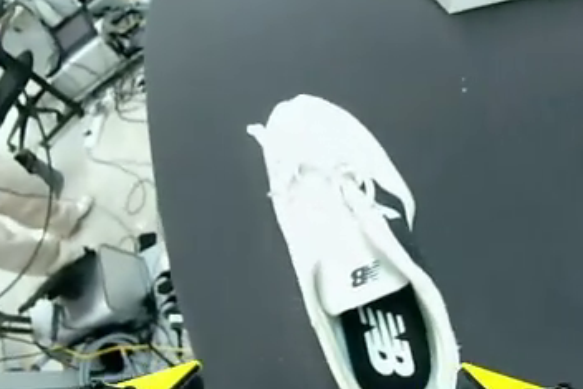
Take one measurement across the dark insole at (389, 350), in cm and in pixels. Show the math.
Real size ≈ 5.3 cm
Edge pixels: (351, 363), (428, 337)
Apparent size = √((428 - 351)² + (363 - 337)²) = 81 px
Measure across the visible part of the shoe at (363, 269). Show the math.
Real size ≈ 7.4 cm
Edge pixels: (302, 289), (413, 253)
Apparent size = √((413 - 302)² + (289 - 253)²) = 117 px
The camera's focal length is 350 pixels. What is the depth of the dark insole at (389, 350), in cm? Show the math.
Depth = focal length × real size / apparent size = 350 × 5.3 / 81 = 22.9 cm
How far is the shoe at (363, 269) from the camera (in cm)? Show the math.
Depth = focal length × real size / apparent size = 350 × 7.4 / 117 = 22.1 cm
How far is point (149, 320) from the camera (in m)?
1.002
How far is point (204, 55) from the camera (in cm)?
40.0
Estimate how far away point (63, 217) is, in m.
1.219
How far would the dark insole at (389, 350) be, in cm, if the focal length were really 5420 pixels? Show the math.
Depth = focal length × real size / apparent size = 5420 × 5.3 / 81 = 354.6 cm
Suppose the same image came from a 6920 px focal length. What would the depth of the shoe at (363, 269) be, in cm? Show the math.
Depth = focal length × real size / apparent size = 6920 × 7.4 / 117 = 437.7 cm
